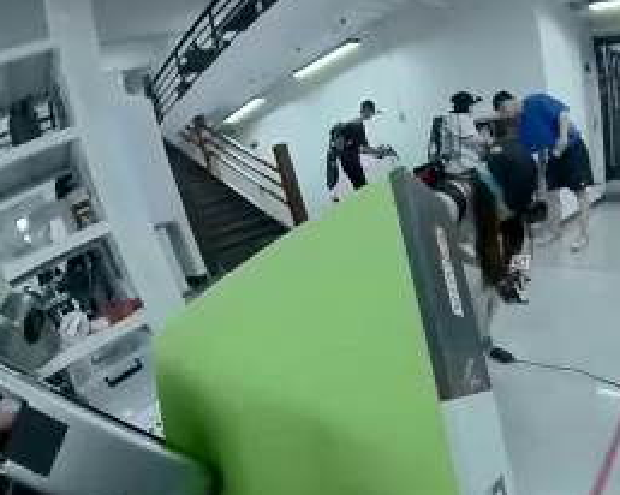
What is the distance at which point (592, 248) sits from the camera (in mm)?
2513

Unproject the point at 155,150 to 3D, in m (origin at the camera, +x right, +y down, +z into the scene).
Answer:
(-1.613, -1.051, 4.093)

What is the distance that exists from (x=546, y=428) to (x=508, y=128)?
3655 millimetres

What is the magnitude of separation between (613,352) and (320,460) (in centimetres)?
167.6

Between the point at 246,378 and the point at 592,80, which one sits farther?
the point at 592,80

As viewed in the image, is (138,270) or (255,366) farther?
(138,270)

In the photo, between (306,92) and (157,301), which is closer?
(157,301)

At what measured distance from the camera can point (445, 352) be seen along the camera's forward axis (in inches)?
3.29

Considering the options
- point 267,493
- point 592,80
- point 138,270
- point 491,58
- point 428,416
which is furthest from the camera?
point 592,80

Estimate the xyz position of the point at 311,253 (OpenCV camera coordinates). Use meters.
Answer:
(0.000, 0.002, 0.115)

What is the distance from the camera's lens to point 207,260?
166.42 inches

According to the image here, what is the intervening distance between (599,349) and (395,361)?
1.672 meters

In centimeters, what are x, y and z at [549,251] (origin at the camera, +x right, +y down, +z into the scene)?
(197.8, -9.3, 271.7)

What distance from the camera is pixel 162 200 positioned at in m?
4.094

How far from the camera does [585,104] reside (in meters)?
4.105

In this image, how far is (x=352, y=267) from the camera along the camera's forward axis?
10.5 cm

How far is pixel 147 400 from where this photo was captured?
1.602 metres

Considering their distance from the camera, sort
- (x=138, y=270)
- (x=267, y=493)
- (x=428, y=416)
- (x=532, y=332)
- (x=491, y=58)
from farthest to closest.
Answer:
(x=491, y=58), (x=138, y=270), (x=532, y=332), (x=267, y=493), (x=428, y=416)

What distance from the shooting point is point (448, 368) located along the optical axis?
8.2 cm

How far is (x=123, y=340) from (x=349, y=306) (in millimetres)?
1877

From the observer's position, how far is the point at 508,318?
1754 millimetres

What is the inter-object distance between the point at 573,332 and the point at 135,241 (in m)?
2.279
